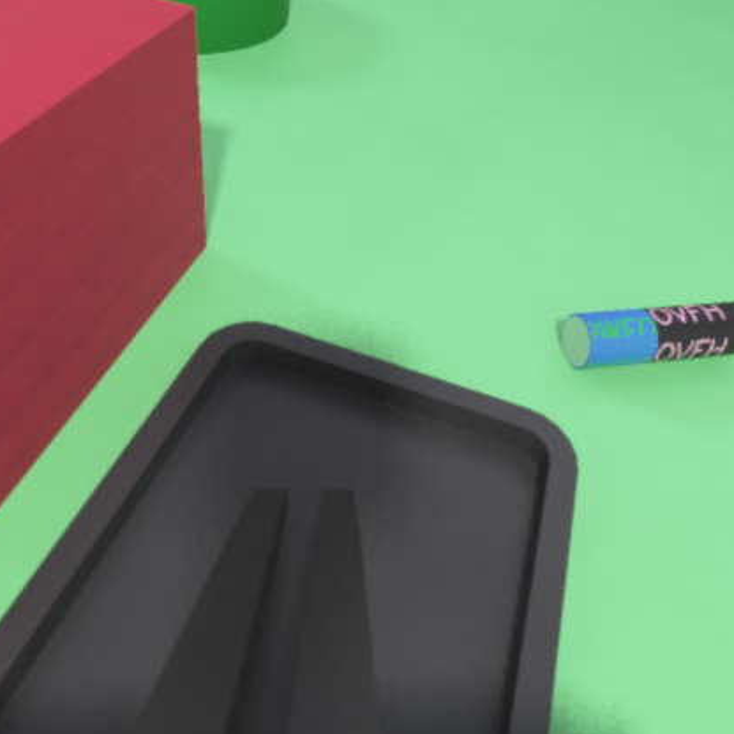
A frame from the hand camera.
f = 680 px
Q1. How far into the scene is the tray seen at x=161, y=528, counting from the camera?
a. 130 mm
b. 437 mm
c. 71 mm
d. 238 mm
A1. a

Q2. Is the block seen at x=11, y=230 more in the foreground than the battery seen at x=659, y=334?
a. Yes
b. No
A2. a

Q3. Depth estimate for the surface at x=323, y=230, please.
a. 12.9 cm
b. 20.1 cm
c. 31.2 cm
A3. b

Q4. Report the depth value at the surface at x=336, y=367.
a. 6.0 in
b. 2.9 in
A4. a

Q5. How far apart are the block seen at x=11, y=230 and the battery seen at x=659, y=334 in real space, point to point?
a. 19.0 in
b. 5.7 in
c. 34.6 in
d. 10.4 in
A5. b

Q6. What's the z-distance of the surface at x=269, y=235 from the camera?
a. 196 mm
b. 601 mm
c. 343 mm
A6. a

